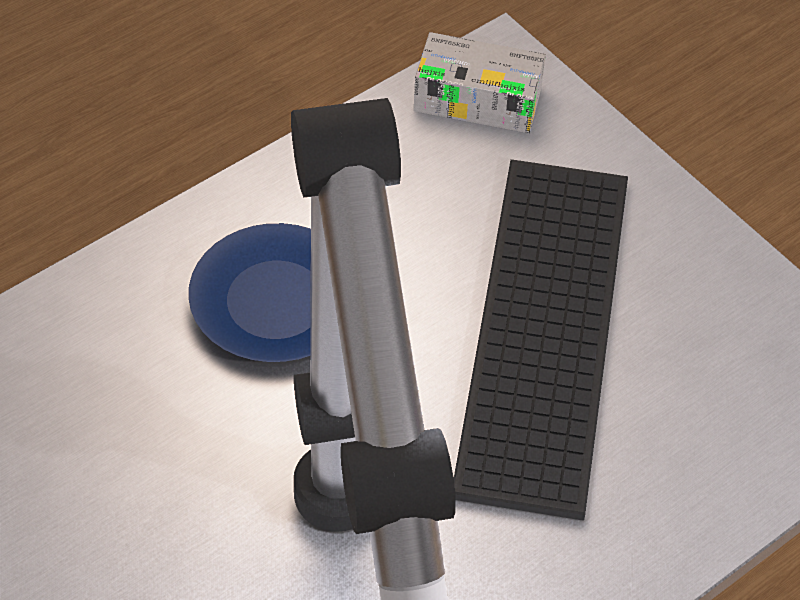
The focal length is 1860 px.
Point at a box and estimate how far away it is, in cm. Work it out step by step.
Position in the image: (478, 82)
Opposite edges: (417, 70), (539, 93)
Size in pixels = √((539 − 417)² + (93 − 70)²) = 124 px
Physical size ≈ 13.7 cm
Distance = focal length × physical size / size in pixels = 1860 × 13.7 / 124 = 205.5 cm
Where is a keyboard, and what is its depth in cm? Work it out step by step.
Position in the image: (542, 342)
Opposite edges: (480, 330), (605, 348)
Size in pixels = √((605 − 480)² + (348 − 330)²) = 126 px
Physical size ≈ 12.8 cm
Distance = focal length × physical size / size in pixels = 1860 × 12.8 / 126 = 189.0 cm
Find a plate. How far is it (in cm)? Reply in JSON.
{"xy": [256, 292], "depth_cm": 194.0}
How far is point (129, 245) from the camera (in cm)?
197.8
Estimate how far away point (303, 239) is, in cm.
197.0
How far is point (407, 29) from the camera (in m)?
3.244
